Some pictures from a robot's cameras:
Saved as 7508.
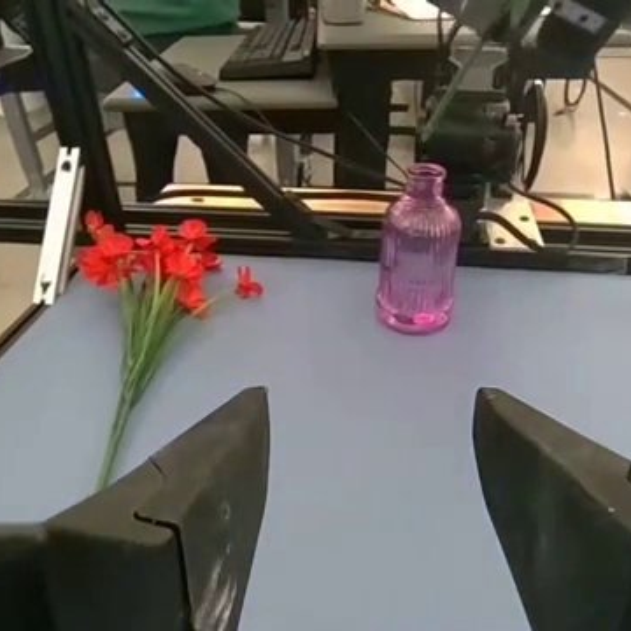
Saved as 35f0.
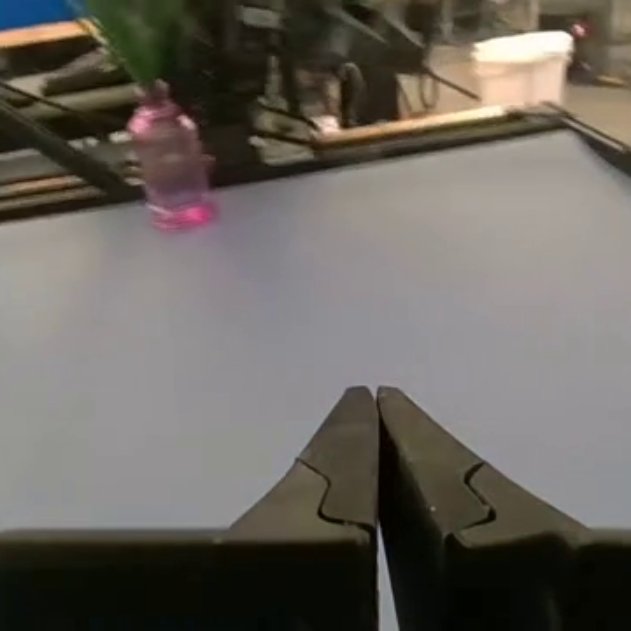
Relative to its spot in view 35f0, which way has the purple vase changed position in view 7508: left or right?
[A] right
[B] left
A
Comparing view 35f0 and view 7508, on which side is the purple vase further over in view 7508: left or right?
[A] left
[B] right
B
